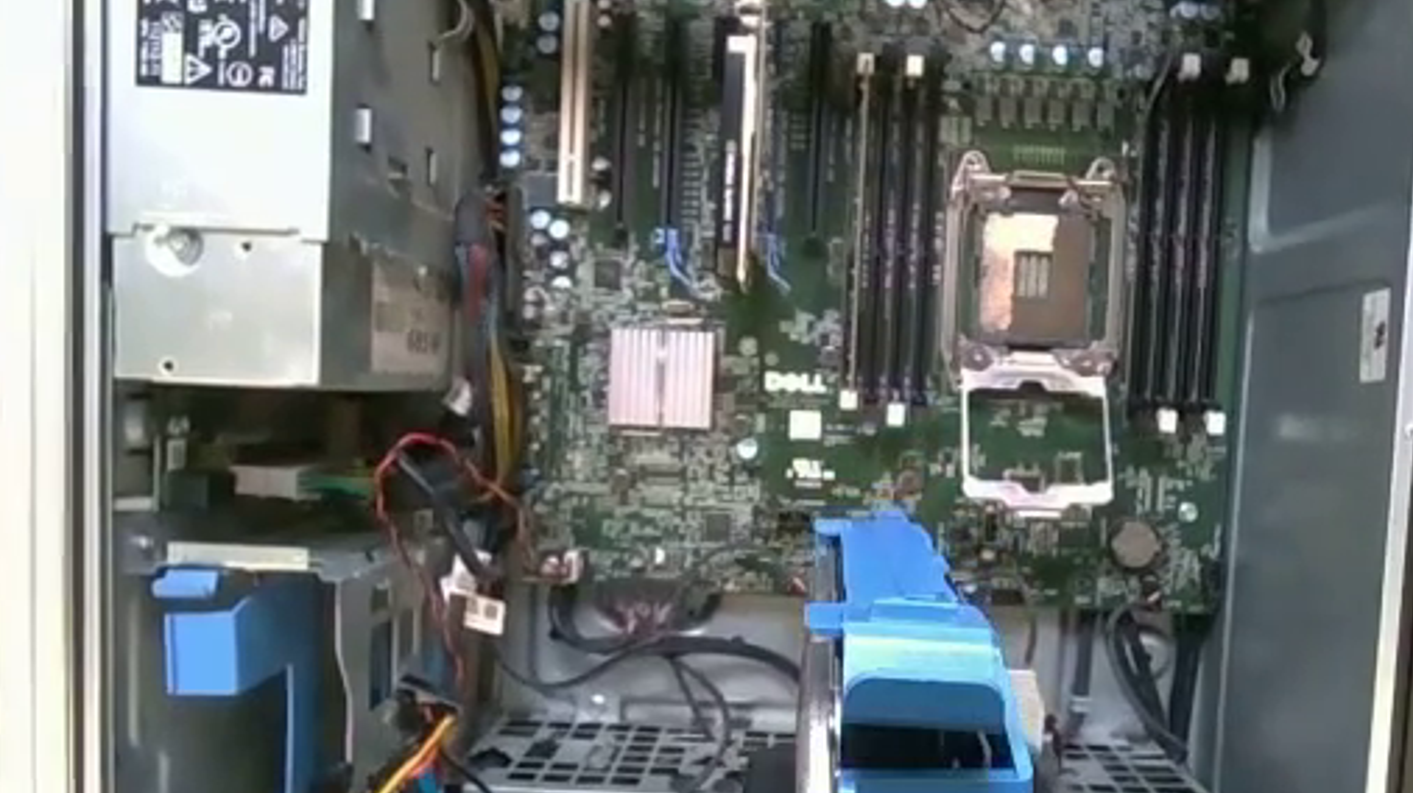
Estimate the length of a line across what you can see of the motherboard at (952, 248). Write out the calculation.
True size ≈ 30.5 cm
Edge pixels: (522, 236), (1237, 256)
Apparent size = √((1237 - 522)² + (256 - 236)²) = 715 px
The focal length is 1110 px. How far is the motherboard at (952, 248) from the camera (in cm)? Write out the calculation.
Depth = focal length · true size / apparent size = 1110 · 30.5 / 715 = 47.3 cm
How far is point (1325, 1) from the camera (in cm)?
41.4
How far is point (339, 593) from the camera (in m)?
0.345
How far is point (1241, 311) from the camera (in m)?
0.475
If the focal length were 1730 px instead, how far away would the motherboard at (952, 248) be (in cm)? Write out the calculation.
Depth = focal length · true size / apparent size = 1730 · 30.5 / 715 = 73.8 cm
